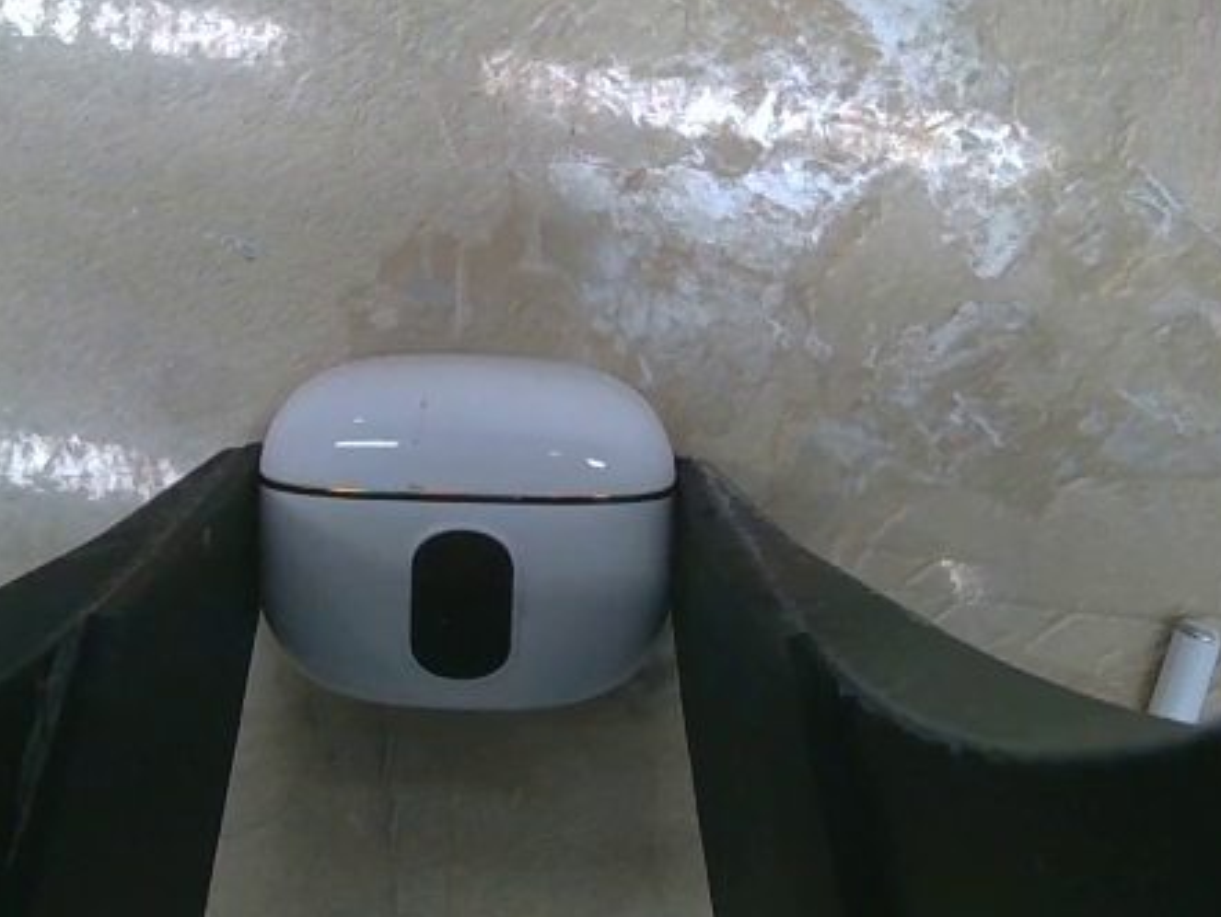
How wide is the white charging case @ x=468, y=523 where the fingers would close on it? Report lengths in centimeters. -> 4 cm
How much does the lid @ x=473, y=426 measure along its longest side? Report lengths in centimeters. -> 5 cm
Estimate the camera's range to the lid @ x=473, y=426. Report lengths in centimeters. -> 13 cm
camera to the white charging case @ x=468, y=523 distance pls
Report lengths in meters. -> 0.12 m
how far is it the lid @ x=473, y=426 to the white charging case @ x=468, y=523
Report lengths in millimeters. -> 11 mm
